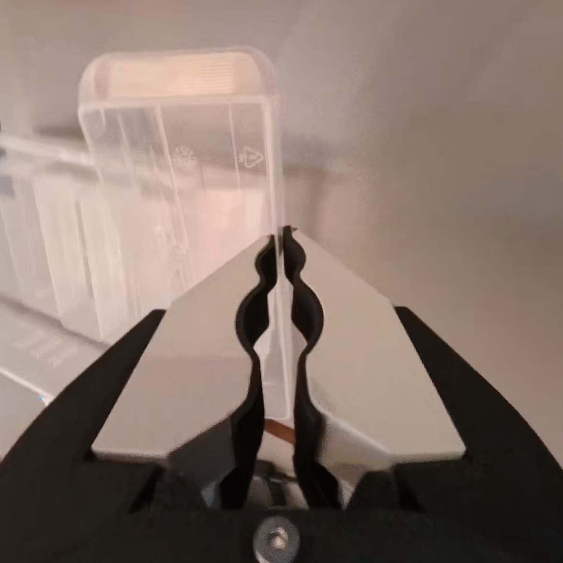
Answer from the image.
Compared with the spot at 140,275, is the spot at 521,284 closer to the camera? no
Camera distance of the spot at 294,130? 25.9cm
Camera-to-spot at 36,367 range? 35.8cm
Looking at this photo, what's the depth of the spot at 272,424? 37.6cm
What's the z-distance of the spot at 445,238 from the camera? 24.4cm
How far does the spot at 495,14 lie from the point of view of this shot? 19.3cm
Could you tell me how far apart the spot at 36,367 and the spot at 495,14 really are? 43.2cm
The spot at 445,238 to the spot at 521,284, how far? 5.2cm
